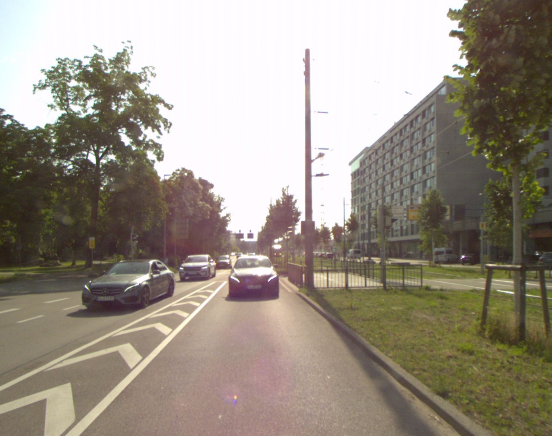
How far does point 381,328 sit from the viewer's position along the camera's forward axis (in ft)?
24.0

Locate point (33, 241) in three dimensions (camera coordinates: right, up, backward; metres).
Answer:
(-35.85, -3.39, -52.27)

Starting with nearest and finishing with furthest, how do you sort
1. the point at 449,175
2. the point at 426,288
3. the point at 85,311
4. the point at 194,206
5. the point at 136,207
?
the point at 85,311
the point at 426,288
the point at 136,207
the point at 194,206
the point at 449,175

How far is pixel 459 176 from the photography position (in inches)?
2897

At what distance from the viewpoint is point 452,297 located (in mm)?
12742

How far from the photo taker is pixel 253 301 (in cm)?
1226

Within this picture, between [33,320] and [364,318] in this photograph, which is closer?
[364,318]

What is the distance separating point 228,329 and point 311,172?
9.12 meters

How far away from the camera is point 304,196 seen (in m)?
15.7

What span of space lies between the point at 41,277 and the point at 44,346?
25.3 metres

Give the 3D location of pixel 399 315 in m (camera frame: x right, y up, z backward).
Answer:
(2.91, -2.37, -9.02)

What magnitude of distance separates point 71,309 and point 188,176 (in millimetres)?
34804

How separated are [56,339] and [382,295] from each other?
10391 mm

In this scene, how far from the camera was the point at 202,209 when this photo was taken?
45.7m

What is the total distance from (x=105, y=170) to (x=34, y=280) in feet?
44.9

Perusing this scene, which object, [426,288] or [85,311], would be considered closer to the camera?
[85,311]

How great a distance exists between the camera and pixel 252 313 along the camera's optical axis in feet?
32.7

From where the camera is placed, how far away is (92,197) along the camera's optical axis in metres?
32.4

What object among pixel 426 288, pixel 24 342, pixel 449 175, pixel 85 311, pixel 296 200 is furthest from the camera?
pixel 449 175

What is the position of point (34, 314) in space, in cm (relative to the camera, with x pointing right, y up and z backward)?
(-721, -284, -1035)

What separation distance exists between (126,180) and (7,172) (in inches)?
320

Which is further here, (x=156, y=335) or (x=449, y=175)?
(x=449, y=175)

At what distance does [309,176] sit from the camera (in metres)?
15.6
